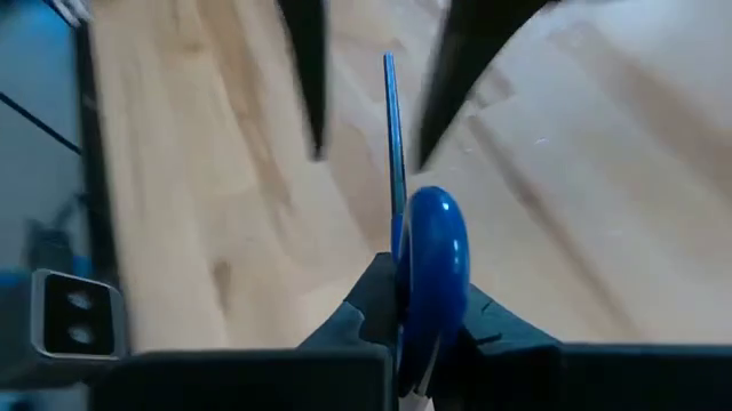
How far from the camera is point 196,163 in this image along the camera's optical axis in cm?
25.3

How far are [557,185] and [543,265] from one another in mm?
49

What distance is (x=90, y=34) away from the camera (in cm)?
33.7

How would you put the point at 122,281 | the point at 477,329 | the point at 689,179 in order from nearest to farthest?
the point at 477,329 < the point at 689,179 < the point at 122,281

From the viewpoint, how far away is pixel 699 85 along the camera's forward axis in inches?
8.82

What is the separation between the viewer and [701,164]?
0.202 meters

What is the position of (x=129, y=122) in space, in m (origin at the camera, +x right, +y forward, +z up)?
(-0.186, 0.280, 0.064)

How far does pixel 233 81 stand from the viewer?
0.929 ft

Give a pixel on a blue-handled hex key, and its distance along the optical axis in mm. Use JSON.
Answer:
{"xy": [435, 247], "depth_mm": 64}

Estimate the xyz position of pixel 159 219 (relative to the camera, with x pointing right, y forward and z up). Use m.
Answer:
(-0.137, 0.236, -0.009)

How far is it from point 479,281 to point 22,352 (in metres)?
0.206

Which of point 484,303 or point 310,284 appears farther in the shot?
point 310,284

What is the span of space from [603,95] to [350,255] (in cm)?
18.6

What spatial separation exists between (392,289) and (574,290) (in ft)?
0.468

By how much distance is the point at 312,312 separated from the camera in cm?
19.7

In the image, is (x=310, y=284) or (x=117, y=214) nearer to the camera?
(x=310, y=284)

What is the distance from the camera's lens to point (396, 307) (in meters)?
0.072

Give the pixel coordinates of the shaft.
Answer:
(390, 126)

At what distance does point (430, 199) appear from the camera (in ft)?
0.228
